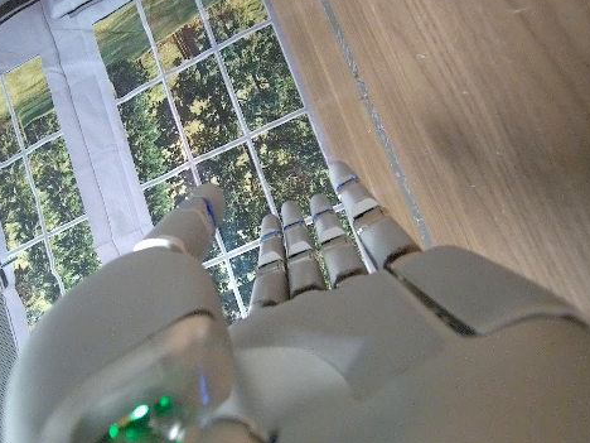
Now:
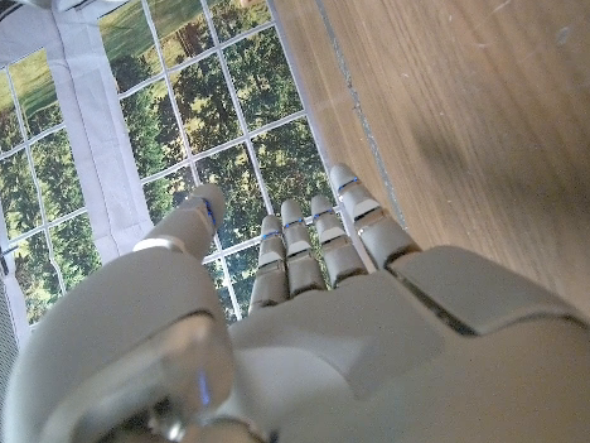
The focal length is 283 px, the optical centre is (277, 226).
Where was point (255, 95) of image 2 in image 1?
[254, 94]
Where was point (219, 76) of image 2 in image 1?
[218, 77]
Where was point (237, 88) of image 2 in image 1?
[236, 89]
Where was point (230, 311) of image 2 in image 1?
[236, 313]
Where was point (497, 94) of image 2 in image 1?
[535, 61]
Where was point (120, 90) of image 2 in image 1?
[118, 95]
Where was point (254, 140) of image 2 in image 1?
[255, 140]
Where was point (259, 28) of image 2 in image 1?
[256, 27]
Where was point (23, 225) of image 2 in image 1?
[22, 235]
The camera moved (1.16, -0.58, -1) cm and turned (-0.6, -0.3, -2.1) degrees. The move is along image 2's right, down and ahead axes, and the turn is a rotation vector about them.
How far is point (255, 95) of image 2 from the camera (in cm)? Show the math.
Same point in image 1: (254, 94)
Lens distortion: small, but non-square pixels can throw off triangulation
Estimated depth ≈ 61.1 cm
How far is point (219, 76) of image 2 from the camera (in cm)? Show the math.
Same point in image 1: (218, 77)
Lens distortion: small, but non-square pixels can throw off triangulation
Estimated depth ≈ 62.5 cm
